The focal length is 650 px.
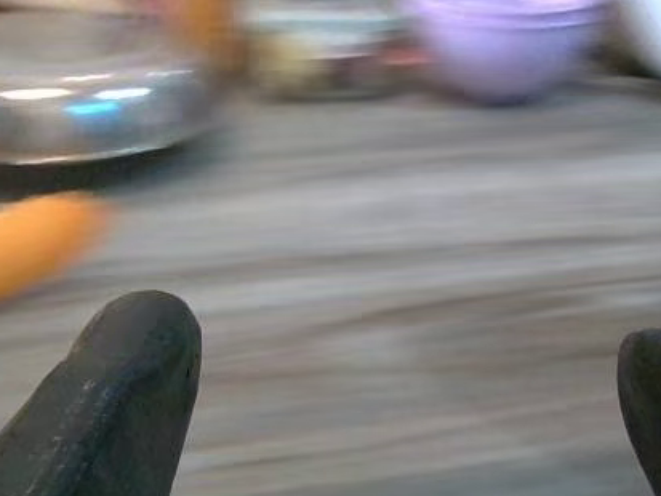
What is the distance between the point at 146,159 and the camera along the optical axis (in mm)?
338

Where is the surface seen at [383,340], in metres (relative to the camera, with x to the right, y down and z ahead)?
(0.018, 0.031, 0.216)

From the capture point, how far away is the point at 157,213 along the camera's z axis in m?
0.289

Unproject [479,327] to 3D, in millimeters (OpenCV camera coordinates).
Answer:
(51, 27, 221)

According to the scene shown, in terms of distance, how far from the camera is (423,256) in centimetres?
25.9

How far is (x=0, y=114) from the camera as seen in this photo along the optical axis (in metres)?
0.311

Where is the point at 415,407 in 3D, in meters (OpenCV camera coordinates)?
(0.025, 0.047, 0.189)

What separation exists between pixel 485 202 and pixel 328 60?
0.193 meters

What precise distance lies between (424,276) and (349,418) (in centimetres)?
8.0

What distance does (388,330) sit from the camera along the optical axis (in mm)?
220

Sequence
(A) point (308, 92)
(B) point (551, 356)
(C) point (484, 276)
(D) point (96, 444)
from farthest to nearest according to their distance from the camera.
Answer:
(A) point (308, 92), (C) point (484, 276), (B) point (551, 356), (D) point (96, 444)

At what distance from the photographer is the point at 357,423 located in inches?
7.26

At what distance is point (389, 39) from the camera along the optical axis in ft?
1.486

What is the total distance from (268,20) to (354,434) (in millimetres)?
325

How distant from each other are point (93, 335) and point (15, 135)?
26.2 cm

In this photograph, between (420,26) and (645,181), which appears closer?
(645,181)

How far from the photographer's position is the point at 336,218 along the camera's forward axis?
0.287 meters

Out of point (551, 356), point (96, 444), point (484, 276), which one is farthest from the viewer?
point (484, 276)

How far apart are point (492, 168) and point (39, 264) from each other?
21.5cm

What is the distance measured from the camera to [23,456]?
0.202 ft

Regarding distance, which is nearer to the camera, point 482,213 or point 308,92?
point 482,213

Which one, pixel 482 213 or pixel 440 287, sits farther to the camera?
pixel 482 213

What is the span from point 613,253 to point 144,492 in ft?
0.765
